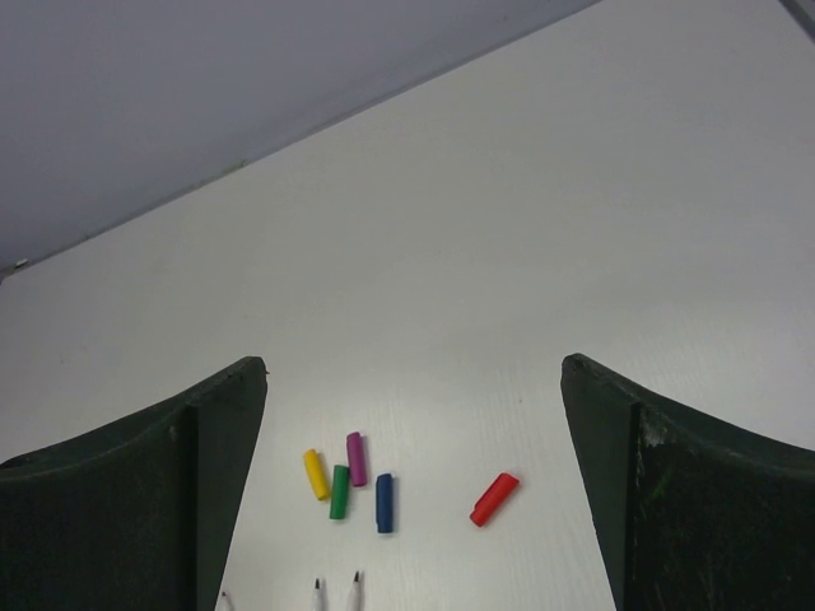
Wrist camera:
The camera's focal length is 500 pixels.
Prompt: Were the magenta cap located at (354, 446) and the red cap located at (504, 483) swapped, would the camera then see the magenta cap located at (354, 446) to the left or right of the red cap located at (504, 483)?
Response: right

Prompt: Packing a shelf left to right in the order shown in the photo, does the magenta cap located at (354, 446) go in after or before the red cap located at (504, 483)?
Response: before

